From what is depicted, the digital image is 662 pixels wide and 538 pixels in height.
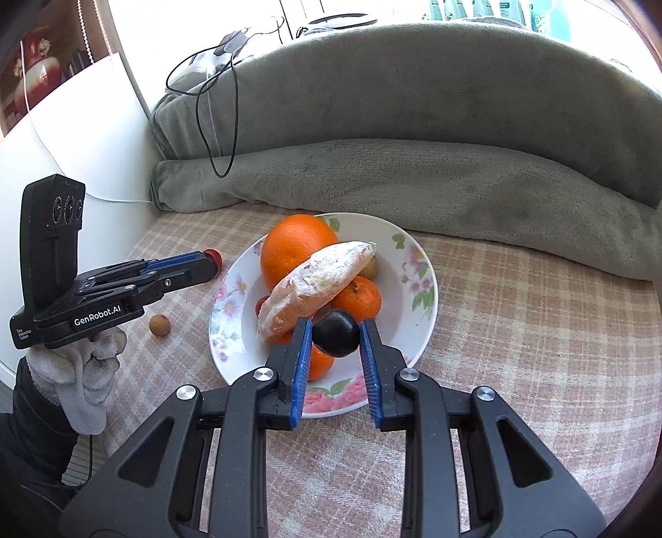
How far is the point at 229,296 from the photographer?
212mm

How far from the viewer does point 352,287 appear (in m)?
0.176

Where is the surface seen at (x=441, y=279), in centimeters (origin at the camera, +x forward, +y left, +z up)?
(20.6, -9.4, -1.5)

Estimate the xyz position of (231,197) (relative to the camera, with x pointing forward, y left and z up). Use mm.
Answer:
(360, 155, 98)

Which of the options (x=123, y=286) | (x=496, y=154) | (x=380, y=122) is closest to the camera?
(x=123, y=286)

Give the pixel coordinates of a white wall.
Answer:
(83, 145)

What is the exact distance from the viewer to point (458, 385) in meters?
0.145

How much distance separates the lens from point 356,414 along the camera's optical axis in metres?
0.151

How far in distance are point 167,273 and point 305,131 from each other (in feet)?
0.737

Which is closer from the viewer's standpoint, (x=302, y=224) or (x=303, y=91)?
(x=302, y=224)

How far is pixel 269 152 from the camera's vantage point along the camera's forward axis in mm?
305

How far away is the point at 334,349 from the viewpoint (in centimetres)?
11.4

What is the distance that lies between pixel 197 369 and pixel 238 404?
0.596 feet

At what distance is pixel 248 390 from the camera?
0.067 meters

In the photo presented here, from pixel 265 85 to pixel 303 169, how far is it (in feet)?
0.399

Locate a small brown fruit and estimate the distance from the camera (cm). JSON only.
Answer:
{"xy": [159, 325], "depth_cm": 22.4}

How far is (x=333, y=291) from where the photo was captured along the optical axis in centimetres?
14.8

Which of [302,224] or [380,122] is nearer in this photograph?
[302,224]

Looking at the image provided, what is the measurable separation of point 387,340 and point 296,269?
0.255 ft

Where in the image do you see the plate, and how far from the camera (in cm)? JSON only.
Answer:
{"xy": [410, 265], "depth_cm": 19.0}
